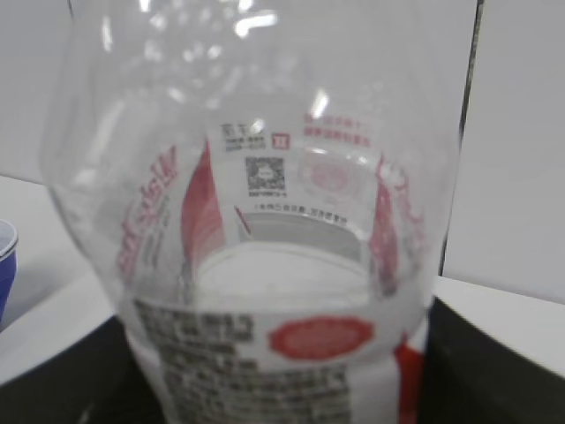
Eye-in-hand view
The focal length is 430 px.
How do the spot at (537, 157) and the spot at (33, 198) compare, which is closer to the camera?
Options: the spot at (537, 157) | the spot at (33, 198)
the spot at (537, 157)
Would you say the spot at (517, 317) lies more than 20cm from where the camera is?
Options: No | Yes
Yes
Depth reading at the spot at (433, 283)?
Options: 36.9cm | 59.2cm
36.9cm
